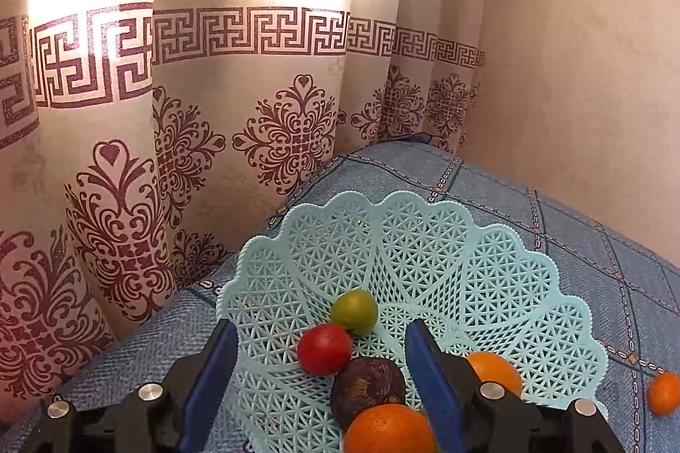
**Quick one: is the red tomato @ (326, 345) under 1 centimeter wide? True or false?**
false

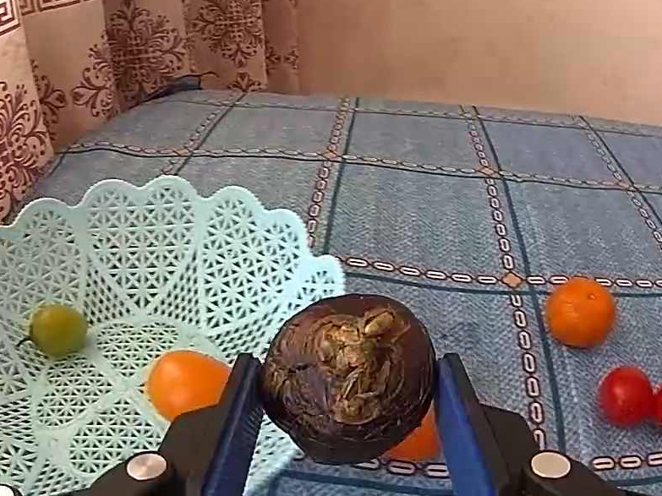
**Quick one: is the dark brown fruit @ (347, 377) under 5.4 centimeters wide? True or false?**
true

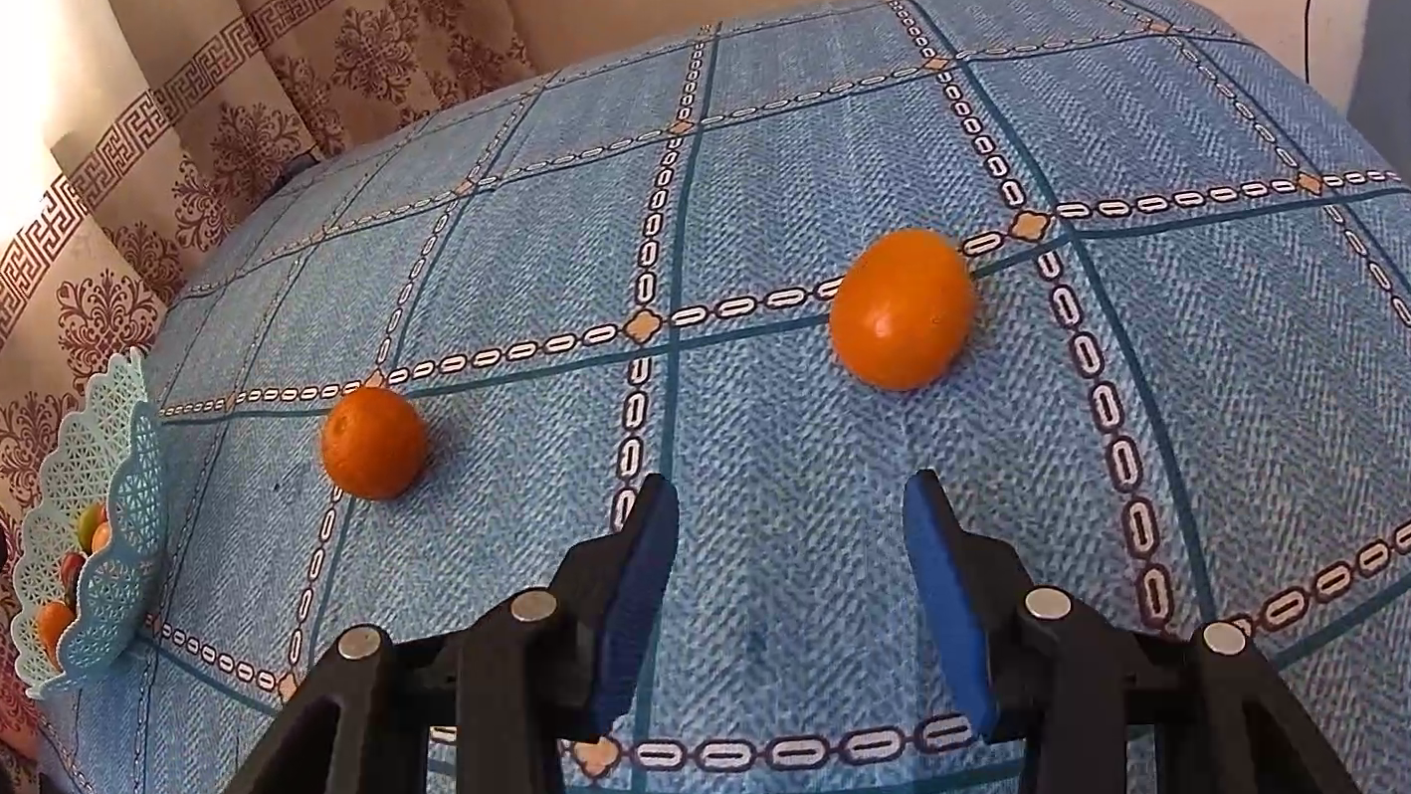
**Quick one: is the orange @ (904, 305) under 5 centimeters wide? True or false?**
true

